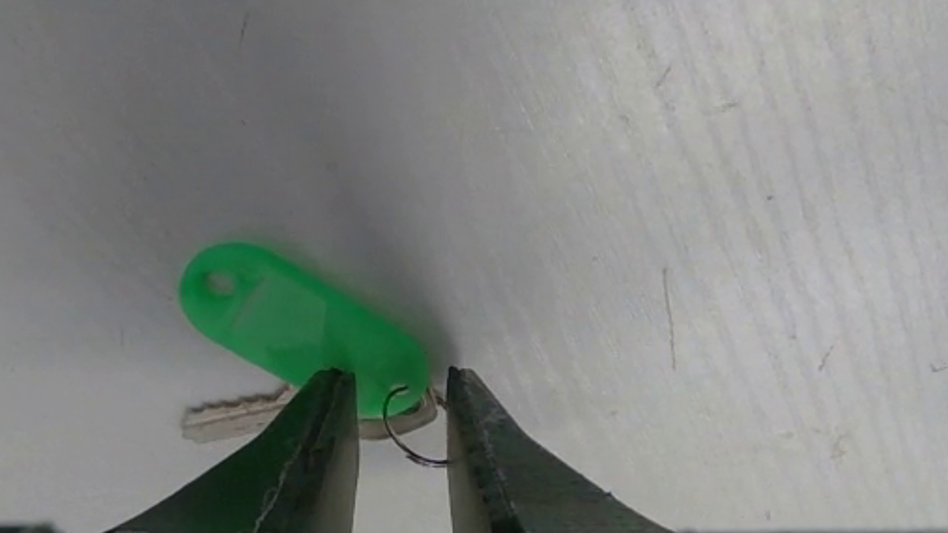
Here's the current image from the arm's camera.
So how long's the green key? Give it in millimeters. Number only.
50
